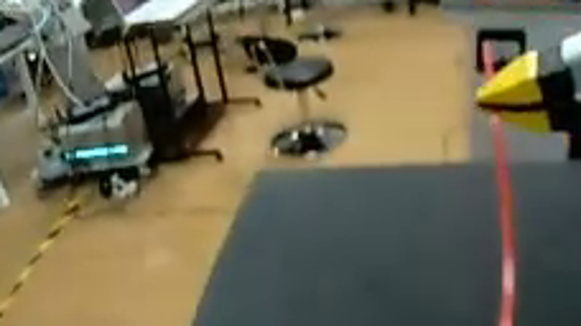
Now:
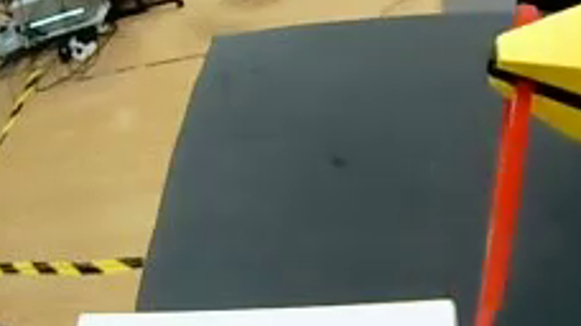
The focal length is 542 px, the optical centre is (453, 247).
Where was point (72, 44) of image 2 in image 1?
[113, 180]
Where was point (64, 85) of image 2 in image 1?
[103, 217]
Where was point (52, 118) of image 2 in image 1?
[88, 246]
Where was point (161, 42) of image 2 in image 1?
[199, 191]
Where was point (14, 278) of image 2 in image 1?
out of view
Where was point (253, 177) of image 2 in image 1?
[289, 293]
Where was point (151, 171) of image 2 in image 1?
[181, 312]
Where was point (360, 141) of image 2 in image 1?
[392, 268]
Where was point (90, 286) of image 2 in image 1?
out of view
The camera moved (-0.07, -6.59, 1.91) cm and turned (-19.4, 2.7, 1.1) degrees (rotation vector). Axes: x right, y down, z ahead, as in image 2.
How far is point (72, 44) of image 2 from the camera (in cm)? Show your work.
In image 1: (113, 180)
Lens distortion: too large to triangulate
Depth by eye ≈ 185.9 cm
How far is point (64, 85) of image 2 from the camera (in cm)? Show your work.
In image 1: (103, 217)
Lens distortion: too large to triangulate
Depth by eye ≈ 180.4 cm
